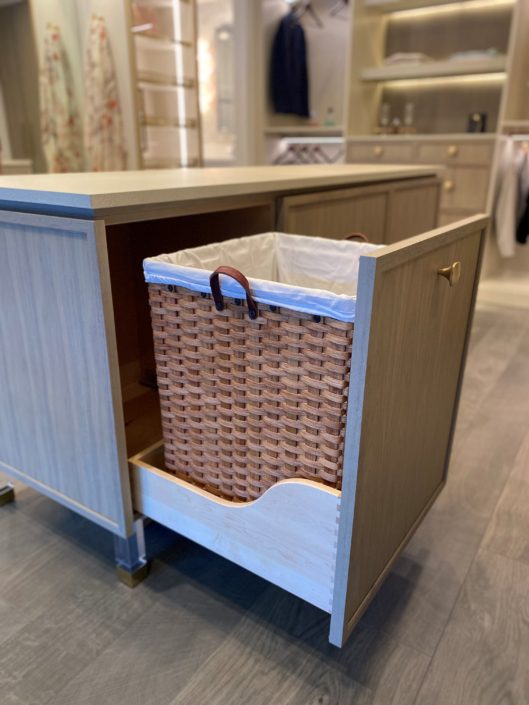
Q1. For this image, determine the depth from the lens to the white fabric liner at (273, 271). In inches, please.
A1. 70.2 in

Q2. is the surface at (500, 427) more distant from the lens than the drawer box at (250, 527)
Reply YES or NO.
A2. YES

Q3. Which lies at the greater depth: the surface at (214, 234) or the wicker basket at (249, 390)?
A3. The surface at (214, 234)

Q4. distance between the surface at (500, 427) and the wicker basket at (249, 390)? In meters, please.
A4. 1.303 m

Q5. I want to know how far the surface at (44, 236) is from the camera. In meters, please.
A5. 1.464 m

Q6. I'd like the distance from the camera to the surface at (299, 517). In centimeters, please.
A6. 138.6 cm

